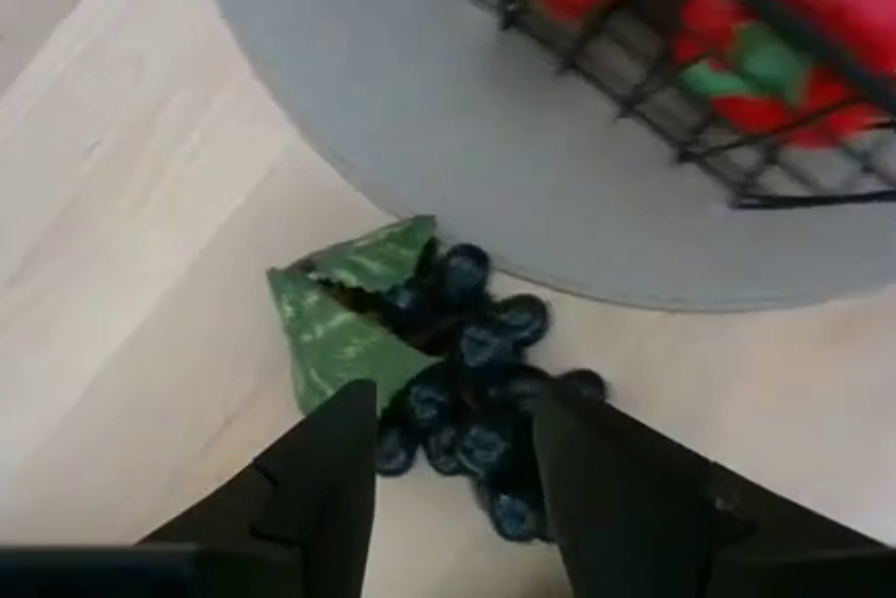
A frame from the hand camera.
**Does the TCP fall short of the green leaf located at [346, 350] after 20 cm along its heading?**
no

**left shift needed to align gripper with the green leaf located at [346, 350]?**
yes

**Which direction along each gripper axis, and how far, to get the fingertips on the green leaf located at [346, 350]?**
left by 2.2 cm, down by 2.5 cm, forward by 8.0 cm

